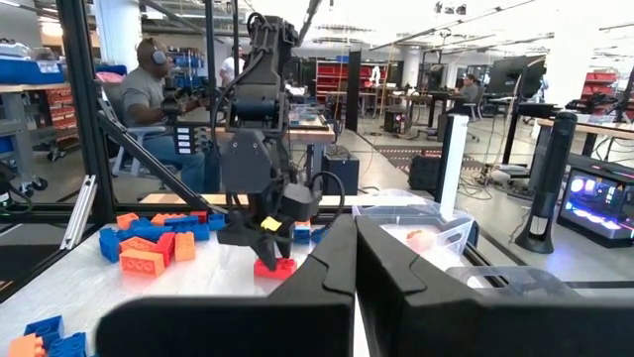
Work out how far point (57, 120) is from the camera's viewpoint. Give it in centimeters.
Roughly 377.0 centimeters.
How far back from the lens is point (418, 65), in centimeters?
Roughly 446.1 centimeters from the viewpoint.
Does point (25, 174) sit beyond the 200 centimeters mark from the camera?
yes
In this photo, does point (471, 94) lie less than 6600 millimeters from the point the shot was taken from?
yes
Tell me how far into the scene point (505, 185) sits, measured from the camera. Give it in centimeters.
Depth: 379.2 centimeters.
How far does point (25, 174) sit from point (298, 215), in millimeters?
Around 4100 millimeters.
